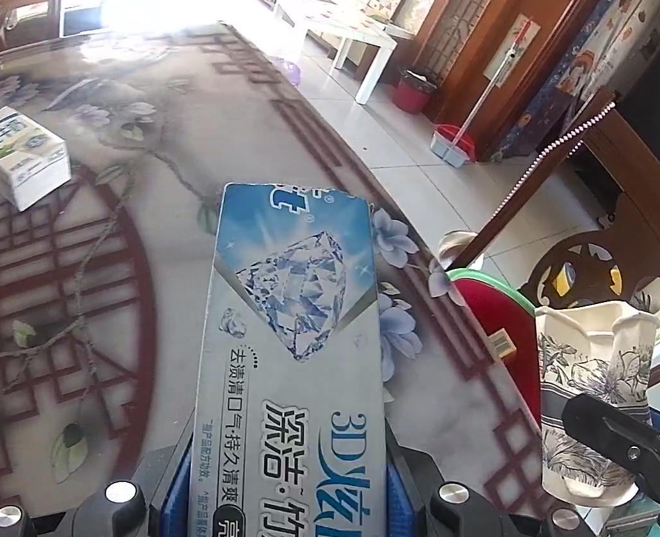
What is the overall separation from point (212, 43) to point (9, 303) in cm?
45.4

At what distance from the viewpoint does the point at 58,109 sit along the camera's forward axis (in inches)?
12.19

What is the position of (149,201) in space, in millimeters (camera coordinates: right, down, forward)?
(-135, -54, 275)

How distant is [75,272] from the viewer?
0.22 meters

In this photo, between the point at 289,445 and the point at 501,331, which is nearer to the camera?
the point at 289,445

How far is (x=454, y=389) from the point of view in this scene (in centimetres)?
27.0

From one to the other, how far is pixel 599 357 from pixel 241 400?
0.425 feet

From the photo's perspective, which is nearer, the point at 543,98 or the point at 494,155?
the point at 543,98

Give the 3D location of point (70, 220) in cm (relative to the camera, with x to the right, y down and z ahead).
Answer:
(-18.7, -4.1, 24.2)

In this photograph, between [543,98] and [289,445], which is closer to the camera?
[289,445]

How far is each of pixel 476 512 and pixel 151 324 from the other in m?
0.21

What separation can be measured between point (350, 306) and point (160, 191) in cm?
23.8

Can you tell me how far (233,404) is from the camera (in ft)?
0.28

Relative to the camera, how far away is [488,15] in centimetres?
177.8

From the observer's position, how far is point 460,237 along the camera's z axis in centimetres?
70.6

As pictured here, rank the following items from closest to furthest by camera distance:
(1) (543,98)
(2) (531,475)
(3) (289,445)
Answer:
(3) (289,445), (2) (531,475), (1) (543,98)

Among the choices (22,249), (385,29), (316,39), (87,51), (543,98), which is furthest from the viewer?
(316,39)

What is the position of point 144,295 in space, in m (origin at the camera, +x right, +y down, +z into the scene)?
(-0.117, 0.015, 0.230)

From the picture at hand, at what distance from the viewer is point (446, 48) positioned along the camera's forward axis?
2.13 metres

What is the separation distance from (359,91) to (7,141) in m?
2.15

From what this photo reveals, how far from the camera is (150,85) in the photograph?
1.225 feet

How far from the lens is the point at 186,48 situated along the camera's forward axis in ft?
1.49

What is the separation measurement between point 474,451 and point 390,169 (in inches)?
66.28
